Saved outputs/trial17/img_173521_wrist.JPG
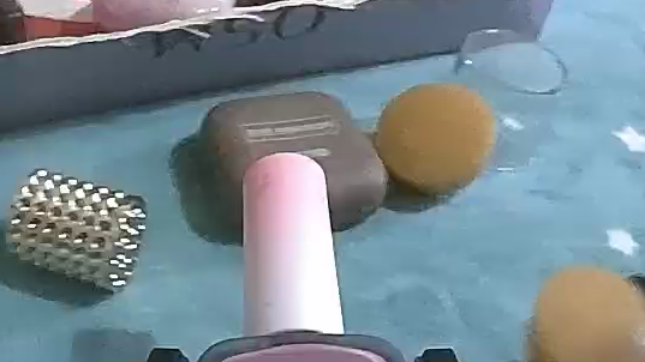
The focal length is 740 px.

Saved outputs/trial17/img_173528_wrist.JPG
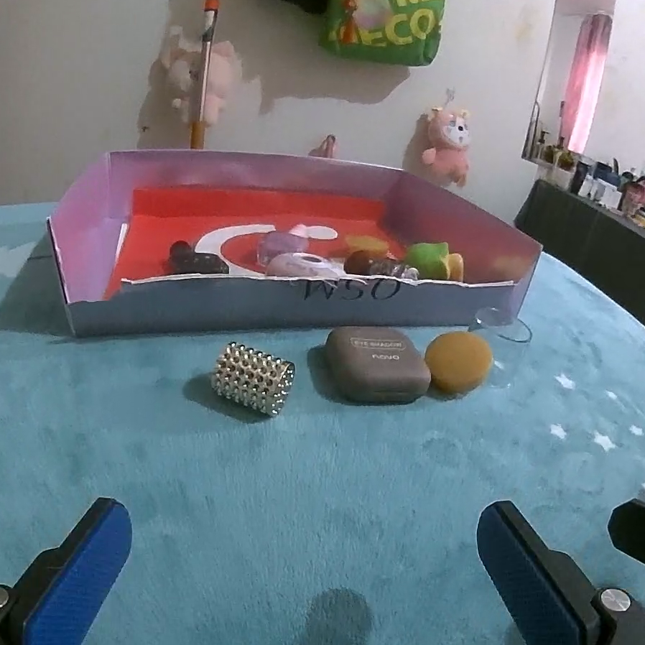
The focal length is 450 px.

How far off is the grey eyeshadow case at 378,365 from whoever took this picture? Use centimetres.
approximately 21.2 centimetres
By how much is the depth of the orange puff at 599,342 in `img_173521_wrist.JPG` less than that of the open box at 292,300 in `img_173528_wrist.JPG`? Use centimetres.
9.6 centimetres
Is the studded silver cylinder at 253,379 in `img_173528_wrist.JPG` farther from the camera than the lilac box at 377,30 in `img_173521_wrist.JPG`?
no
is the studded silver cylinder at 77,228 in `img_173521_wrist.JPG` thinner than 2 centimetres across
no
